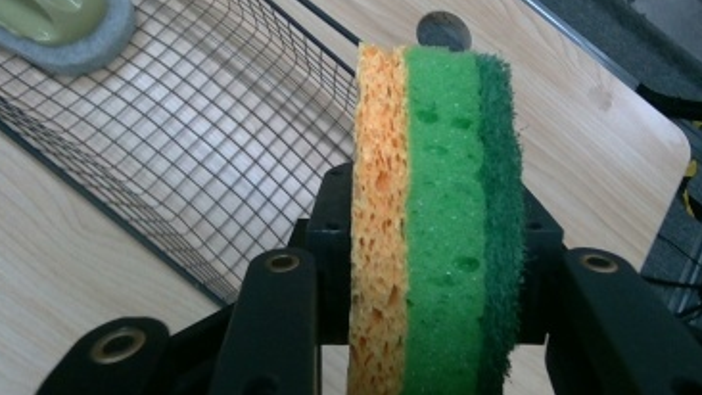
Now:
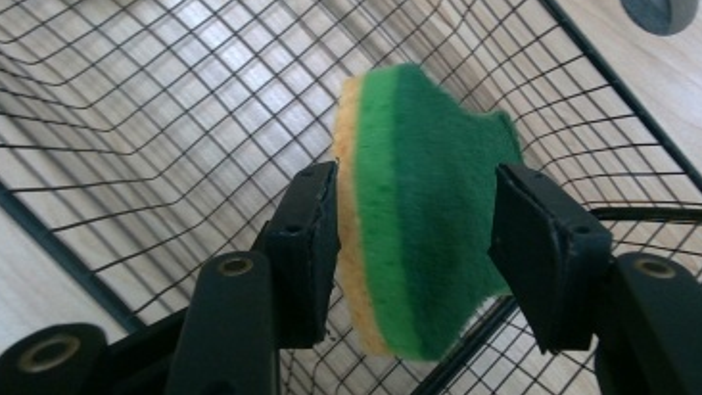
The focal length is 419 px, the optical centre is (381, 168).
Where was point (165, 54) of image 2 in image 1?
[128, 108]
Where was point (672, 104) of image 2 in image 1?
hidden
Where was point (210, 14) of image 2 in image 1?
[154, 81]
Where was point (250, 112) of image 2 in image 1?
[184, 137]
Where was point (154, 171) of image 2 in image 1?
[125, 179]
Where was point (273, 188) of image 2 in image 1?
[203, 181]
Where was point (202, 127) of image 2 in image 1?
[154, 149]
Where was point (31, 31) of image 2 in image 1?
[42, 103]
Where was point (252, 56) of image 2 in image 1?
[183, 103]
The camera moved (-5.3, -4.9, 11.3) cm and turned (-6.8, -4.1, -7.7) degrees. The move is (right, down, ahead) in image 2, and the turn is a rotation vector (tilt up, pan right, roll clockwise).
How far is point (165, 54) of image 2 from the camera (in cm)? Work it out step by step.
Match in image 1: (128, 108)
Lens distortion: small
With the camera's turn undone = (128, 108) rotated by (6.8, 4.1, 7.7) degrees = (174, 28)
Disparity in y = 28 - 54 = -26 px
Pixels from centre = 28 - 168 = -140 px
Depth = (focal length * move down - pixels from centre * move ahead) / disparity = (419 * (-4.9) - (-140) * 11.3) / (-26) = (-2053.1 - (-1582)) / (-26) = -471.1 / (-26) = 18.1 cm
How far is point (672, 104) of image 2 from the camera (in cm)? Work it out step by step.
Match in image 1: hidden, so can't triangulate
Depth: about 21.7 cm
